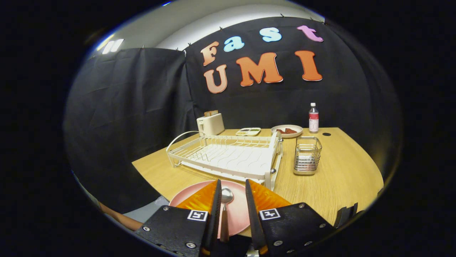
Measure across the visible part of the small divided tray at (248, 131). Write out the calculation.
Physical span: about 15.1 cm
Edges: (237, 131), (260, 131)
Span in the image = 260 - 237 = 23 px
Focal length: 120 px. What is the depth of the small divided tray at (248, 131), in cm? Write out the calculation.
Distance from the camera = focal length * physical span / span in the image = 120 * 15.1 / 23 = 78.8 cm
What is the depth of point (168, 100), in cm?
98.3
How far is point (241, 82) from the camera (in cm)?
85.6
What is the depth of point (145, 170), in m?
0.405
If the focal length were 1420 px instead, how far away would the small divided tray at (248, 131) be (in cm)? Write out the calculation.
Distance from the camera = focal length * physical span / span in the image = 1420 * 15.1 / 23 = 932.3 cm
